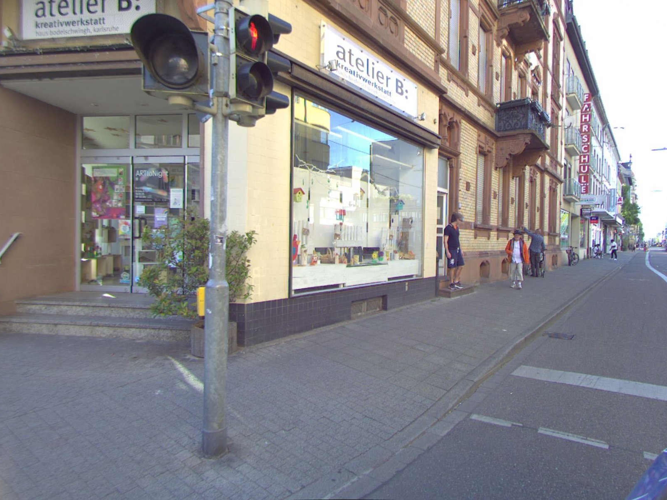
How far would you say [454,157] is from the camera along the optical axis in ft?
34.8

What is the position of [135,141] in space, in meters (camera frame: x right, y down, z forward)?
(-4.52, -2.39, 9.57)

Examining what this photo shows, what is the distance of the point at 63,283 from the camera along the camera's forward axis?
6631mm

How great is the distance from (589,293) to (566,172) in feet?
46.5

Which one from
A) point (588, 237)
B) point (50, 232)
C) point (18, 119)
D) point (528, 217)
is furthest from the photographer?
point (588, 237)

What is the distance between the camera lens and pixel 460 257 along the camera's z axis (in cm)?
968

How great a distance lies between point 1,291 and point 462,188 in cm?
977

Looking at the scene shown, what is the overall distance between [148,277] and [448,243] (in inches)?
273

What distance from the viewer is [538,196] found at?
18.3 m

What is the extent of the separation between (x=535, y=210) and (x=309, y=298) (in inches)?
613

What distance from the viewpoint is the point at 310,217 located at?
6987 mm

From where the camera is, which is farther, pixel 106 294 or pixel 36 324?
pixel 106 294

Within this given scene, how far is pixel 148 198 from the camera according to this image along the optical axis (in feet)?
21.7

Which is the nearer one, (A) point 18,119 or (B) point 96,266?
(A) point 18,119

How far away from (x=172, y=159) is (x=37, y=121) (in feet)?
6.11

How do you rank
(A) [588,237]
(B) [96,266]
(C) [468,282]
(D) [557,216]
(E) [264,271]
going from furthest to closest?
(A) [588,237] > (D) [557,216] > (C) [468,282] > (B) [96,266] > (E) [264,271]

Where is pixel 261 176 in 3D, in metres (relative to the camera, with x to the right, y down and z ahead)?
(-0.88, -0.88, 5.11)

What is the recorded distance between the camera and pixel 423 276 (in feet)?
28.8

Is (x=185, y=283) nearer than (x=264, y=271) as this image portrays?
Yes

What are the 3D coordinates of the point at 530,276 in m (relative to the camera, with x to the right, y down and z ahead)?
(7.12, 0.94, 14.74)

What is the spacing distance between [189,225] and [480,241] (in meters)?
9.86

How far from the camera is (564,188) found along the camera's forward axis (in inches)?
921

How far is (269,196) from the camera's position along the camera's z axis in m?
5.25
